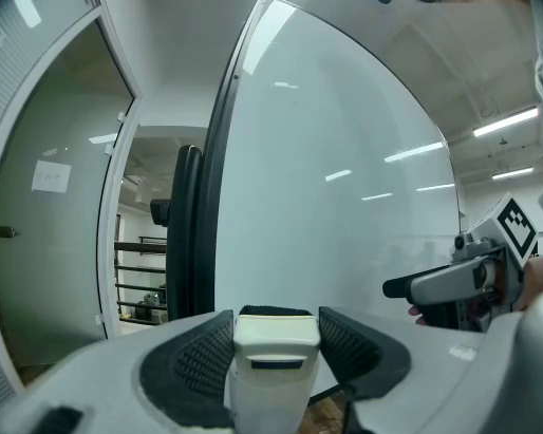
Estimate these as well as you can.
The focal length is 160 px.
[request] Give the depth of the eraser at x=270, y=373 relative to the camera. I need it in centimeters.
[reply] It's about 6.4 cm away.
[request] Give the depth of the spot at x=389, y=225 relative to the camera. I need it in centimeters.
[reply] It's about 23.2 cm away.
[request] Give the depth of the spot at x=340, y=183 relative to the camera. I need it in centimeters.
[reply] It's about 19.7 cm away.
[request] Give the depth of the spot at x=157, y=117 relative to the camera. I need it in centimeters.
[reply] It's about 133.6 cm away.
[request] Give the depth of the spot at x=369, y=241 relative to the camera. I need it in centimeters.
[reply] It's about 20.9 cm away.
